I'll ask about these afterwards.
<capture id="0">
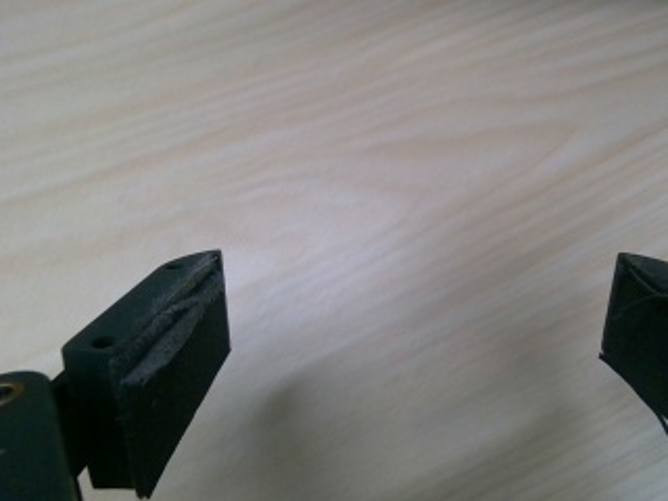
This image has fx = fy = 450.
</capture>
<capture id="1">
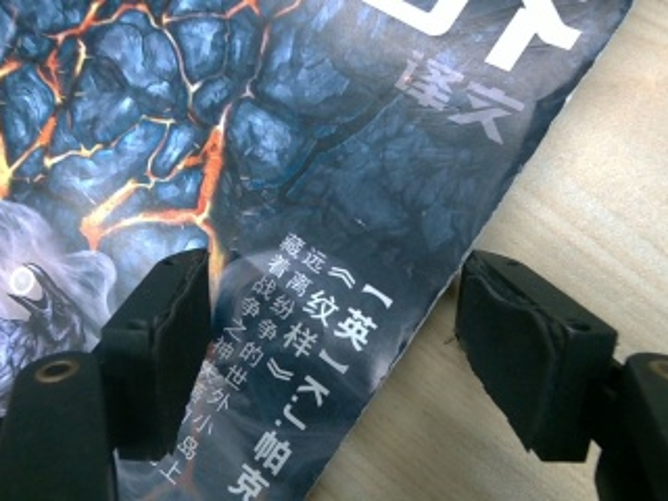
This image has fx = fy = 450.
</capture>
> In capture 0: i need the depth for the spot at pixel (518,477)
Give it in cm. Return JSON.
{"estimate_cm": 9.6}
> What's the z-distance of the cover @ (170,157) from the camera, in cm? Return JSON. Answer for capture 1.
{"estimate_cm": 11.8}
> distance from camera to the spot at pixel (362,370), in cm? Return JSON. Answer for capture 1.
{"estimate_cm": 10.2}
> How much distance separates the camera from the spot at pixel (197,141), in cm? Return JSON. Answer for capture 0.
{"estimate_cm": 16.1}
